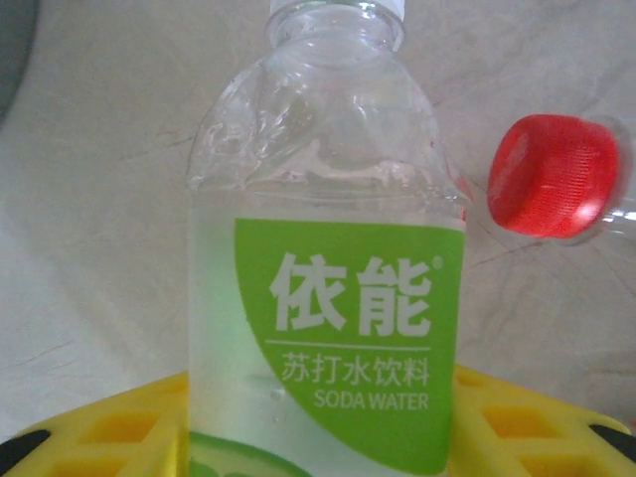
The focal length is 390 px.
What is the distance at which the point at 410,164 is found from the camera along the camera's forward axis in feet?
0.244

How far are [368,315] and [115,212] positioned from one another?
0.355ft

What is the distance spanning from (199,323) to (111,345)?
8.4cm

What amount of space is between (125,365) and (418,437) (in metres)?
0.107

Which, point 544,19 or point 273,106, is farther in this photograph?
point 544,19

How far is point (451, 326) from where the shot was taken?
6.6 cm

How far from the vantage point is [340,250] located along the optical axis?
0.065 metres

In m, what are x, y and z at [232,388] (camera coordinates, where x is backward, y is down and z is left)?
(-0.065, 0.025, 0.013)

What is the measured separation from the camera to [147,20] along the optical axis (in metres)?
0.139

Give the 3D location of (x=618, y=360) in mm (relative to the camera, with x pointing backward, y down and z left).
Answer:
(-126, 39, -100)

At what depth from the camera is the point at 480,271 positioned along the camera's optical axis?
129 mm

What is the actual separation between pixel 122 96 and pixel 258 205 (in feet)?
0.330

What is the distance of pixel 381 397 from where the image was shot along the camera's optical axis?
63mm

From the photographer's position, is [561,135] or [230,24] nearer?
[561,135]

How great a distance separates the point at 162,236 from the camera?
13.4 cm

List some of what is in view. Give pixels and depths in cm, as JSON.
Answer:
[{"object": "green bottle", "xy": [324, 298], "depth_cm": 6.4}]

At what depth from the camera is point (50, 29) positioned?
0.461ft

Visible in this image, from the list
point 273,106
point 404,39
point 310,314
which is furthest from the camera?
point 404,39
